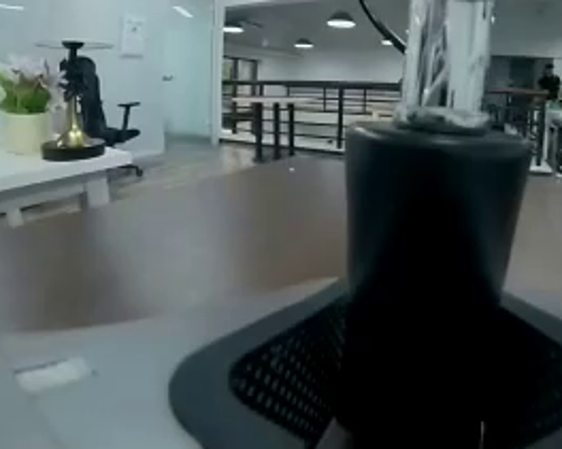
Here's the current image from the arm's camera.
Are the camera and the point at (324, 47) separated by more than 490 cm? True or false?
False.
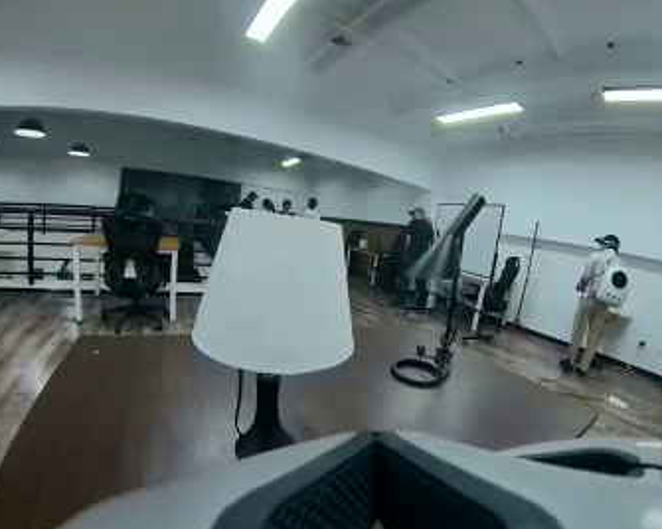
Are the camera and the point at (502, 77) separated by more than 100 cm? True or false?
True.
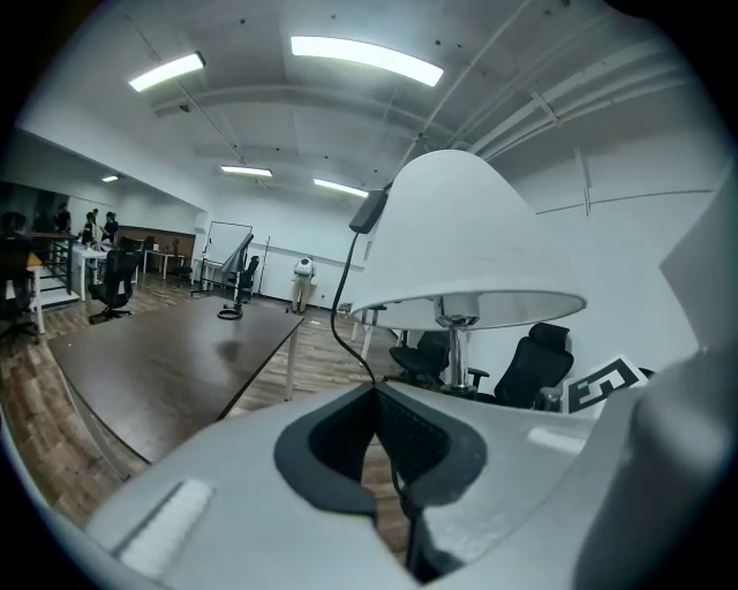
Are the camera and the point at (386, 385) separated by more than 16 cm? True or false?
False.
